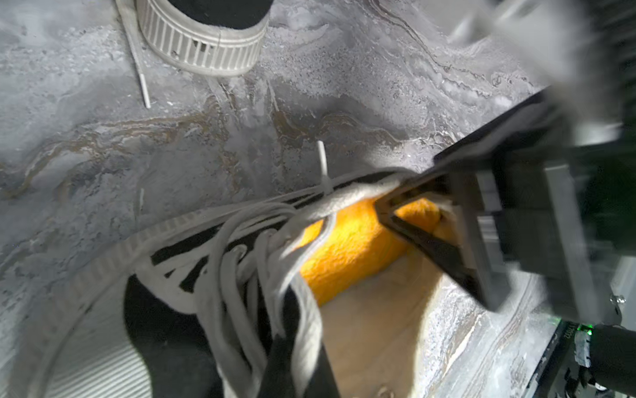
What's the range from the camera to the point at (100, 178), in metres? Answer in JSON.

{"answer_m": 0.153}

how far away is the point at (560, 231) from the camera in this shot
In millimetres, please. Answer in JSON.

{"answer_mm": 122}

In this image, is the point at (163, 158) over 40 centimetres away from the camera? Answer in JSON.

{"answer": false}

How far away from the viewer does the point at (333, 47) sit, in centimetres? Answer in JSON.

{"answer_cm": 23.9}

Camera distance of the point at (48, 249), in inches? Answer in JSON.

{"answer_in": 5.5}

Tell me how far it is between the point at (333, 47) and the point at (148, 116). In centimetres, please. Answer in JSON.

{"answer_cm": 15.1}

